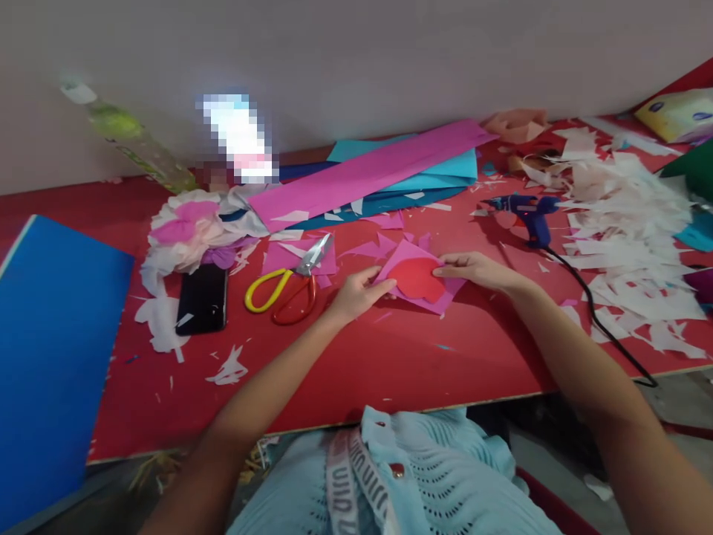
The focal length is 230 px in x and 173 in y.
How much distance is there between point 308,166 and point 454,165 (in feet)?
0.913

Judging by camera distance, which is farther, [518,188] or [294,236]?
[518,188]

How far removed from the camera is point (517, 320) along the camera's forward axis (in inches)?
13.47

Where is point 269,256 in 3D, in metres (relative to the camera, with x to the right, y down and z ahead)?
(-0.152, -0.026, 0.401)

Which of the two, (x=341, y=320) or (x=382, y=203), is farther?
(x=382, y=203)

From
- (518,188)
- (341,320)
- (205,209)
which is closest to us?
(341,320)

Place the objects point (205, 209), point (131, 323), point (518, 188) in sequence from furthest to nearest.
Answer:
1. point (518, 188)
2. point (205, 209)
3. point (131, 323)

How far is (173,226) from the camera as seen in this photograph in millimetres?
375

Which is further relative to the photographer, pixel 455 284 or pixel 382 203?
pixel 382 203

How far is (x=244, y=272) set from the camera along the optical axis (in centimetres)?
38.7

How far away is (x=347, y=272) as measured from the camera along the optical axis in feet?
1.254

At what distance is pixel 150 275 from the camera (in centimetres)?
35.9

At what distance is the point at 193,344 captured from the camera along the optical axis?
334mm

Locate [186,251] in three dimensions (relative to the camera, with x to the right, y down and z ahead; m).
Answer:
(-0.267, -0.034, 0.354)

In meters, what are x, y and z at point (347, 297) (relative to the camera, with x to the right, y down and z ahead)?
(-0.012, 0.052, 0.302)

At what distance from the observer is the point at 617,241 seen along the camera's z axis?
39.8 cm

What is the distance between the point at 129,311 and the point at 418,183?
57.8 centimetres

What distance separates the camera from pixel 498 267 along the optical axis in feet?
1.038

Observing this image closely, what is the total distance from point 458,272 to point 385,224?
0.571 ft

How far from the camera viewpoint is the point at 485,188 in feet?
1.544

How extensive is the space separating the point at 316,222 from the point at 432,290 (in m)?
0.257

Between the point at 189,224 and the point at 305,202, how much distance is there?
7.96 inches

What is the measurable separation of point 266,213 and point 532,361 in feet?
1.677
